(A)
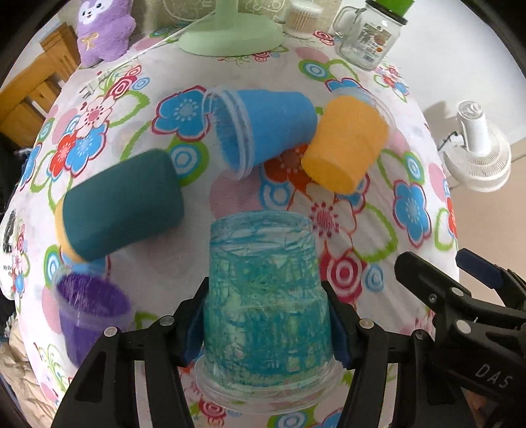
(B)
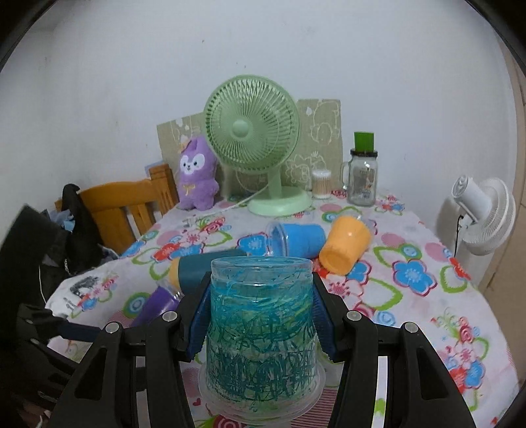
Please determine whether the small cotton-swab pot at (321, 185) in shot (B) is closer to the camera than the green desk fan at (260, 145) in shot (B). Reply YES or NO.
NO.

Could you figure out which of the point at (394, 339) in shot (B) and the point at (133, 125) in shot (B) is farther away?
The point at (133, 125) in shot (B).

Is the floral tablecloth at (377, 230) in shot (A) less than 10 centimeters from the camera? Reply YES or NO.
NO.

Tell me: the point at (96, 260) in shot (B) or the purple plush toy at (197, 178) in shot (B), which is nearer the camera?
The purple plush toy at (197, 178) in shot (B).

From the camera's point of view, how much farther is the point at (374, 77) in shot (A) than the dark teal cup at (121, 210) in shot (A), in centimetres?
Around 13 centimeters.

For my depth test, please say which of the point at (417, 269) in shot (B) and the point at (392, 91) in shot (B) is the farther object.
The point at (392, 91) in shot (B).

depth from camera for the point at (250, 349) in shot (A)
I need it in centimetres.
Around 7 centimeters.

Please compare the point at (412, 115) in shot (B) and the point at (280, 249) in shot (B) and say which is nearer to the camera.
The point at (280, 249) in shot (B).

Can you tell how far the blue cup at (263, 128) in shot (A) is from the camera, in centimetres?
Around 12 centimeters.

